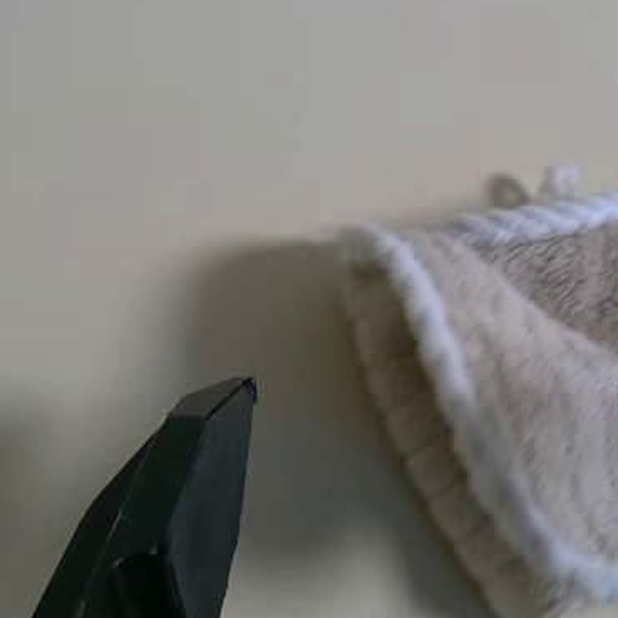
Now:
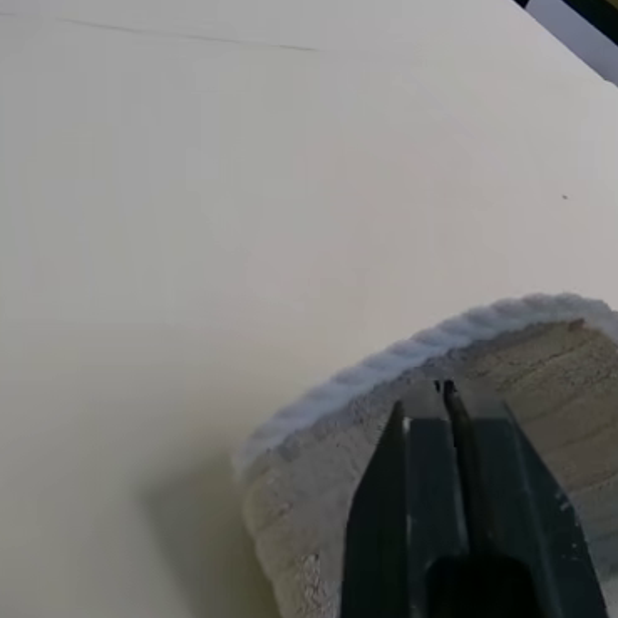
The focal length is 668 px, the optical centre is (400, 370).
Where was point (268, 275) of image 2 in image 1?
[454, 10]
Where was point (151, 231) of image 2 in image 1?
out of view
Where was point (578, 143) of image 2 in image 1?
out of view
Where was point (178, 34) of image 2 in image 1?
out of view
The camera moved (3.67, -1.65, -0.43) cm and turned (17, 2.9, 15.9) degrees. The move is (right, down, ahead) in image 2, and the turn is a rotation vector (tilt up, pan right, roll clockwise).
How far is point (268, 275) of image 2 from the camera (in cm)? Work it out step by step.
Same point in image 1: (454, 10)
Lens distortion: small
Corrected for the turn = (454, 10) rotated by (-17, -2.9, -15.9) degrees = (352, 238)
Disparity in x = 352 - 268 = 84 px
Pixels from centre = 352 - 400 = -48 px
Depth = (focal length × move right - pixels from centre × move ahead) / disparity = (668 × 3.67 - (-48) × (-0.43)) / 84 = (2451.56 - 20.64) / 84 = 2430.92 / 84 = 28.9 cm
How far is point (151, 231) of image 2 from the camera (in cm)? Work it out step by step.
Same point in image 1: out of view, so can't triangulate
Depth ≈ 28.0 cm
